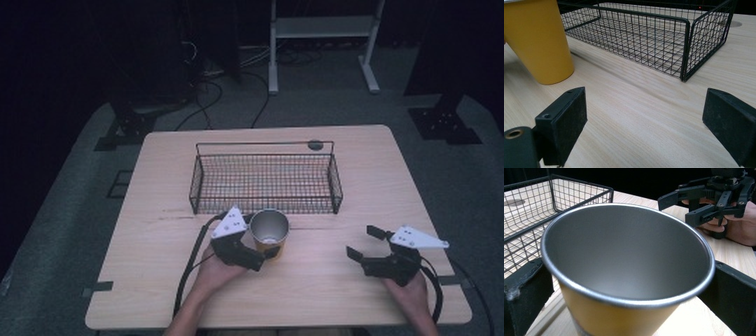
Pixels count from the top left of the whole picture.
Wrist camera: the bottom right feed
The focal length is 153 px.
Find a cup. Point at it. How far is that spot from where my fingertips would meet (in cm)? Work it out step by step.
Where the fingertips would meet: pixel (621, 262), depth ≈ 11.4 cm
Cup: pixel (629, 273), depth ≈ 13.4 cm
Ahead = object depth - fingertip depth = 13.4 - 11.4 = 2.0 cm
Right of the fingertips ≈ 0.8 cm
Down from the fingertips ≈ 1.1 cm
Total distance = √(ahead² + right² + down²) = √(2.0² + 0.8² + 1.1²) = 2.4 cm
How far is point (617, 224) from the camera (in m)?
0.120
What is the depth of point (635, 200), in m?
0.441
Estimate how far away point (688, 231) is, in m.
0.092
